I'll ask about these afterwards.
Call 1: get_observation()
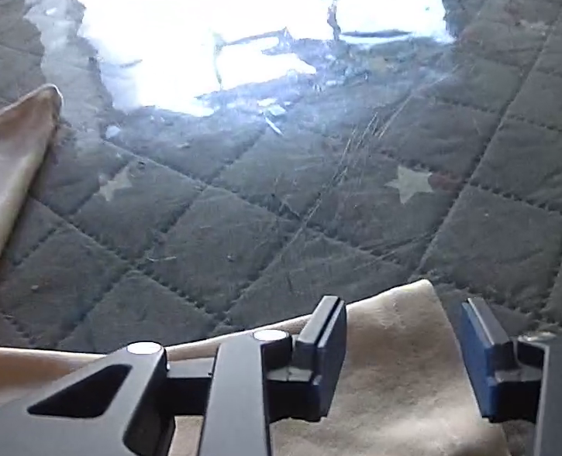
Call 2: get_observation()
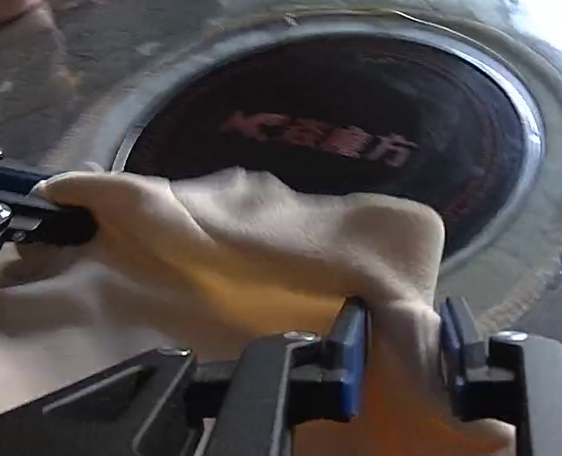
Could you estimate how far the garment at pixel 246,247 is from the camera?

It's roughly 7.3 inches from the lens.

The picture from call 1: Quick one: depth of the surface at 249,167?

The camera is 10.9 inches from the surface at 249,167.

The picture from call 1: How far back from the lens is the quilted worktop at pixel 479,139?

It's roughly 10.4 inches from the lens.

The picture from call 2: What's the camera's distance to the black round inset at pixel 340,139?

Close to 13.3 inches.

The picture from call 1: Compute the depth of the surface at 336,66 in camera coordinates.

Estimated at 13.0 inches.

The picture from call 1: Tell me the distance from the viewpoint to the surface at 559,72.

It's roughly 11.6 inches from the lens.

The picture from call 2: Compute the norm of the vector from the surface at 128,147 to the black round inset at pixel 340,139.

~5.7 inches

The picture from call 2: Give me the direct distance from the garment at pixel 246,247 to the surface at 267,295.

They're about 0.7 inches apart.

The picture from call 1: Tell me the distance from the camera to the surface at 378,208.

Somewhere near 9.5 inches.

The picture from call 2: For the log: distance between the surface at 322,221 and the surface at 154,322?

It comes to 2.9 inches.

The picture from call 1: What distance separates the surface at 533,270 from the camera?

The depth is 8.0 inches.

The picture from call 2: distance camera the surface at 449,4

Somewhere near 17.5 inches.

